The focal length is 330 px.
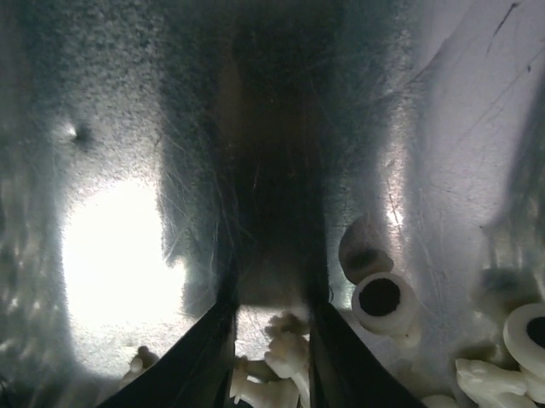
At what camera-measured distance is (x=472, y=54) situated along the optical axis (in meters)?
0.070

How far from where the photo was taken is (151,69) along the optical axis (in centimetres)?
7.0

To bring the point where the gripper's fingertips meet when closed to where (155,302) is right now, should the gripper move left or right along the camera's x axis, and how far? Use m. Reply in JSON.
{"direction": "left", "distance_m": 0.035}

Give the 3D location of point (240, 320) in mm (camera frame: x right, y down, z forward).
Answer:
(-9, 35, 98)

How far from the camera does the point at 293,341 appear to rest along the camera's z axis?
0.315ft

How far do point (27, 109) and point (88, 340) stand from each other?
6.9cm

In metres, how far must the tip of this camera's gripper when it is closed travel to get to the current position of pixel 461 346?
0.059

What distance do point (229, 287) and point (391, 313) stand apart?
0.044 metres

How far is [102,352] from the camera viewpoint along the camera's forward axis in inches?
4.07

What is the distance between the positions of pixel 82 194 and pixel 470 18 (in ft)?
0.312

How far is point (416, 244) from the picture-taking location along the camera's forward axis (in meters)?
0.089

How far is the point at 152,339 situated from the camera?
0.332 feet

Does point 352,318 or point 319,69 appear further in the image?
point 352,318

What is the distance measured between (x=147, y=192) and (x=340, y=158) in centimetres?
4.7

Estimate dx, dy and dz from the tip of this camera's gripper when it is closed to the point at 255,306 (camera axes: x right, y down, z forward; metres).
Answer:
(-0.006, -0.003, 0.000)

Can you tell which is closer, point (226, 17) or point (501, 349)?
point (226, 17)

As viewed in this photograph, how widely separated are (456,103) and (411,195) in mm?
23

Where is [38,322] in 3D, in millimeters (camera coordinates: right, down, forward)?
(-70, 36, 99)

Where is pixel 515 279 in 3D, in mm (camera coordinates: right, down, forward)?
(69, 22, 94)

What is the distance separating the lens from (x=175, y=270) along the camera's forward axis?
9.1cm

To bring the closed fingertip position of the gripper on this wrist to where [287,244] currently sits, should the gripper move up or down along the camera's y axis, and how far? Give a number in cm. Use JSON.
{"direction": "up", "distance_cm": 2.2}

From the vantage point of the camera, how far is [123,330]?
0.100 m

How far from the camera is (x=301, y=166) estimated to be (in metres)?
0.079

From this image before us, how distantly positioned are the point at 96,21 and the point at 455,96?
7.7 centimetres
